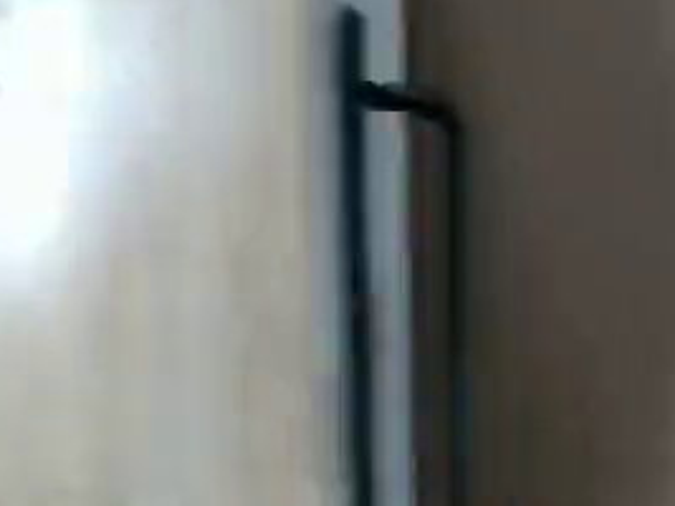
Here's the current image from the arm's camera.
<question>Is it the case that point 514,375 is closer to the camera than point 56,178? (Y/N)</question>
<answer>N.</answer>
<question>Could you work out the distance between point 436,259 and point 56,178?</question>
<answer>207 millimeters.</answer>
<question>Point 436,259 and point 203,302: which of them is farther from the lens?</question>
<answer>Point 436,259.</answer>
<question>How far off is point 539,492 from point 41,401?</question>
<answer>263 millimeters.</answer>
<question>Ranking point 539,492 and point 41,403 by distance from the camera, which comes out farther?</question>
<answer>Point 539,492.</answer>
<question>From this vantage point, how far off is point 41,401?</question>
<answer>253 millimeters.</answer>
<question>Please estimate how far point 203,302 lies from point 41,403.</question>
<answer>49 millimeters.</answer>
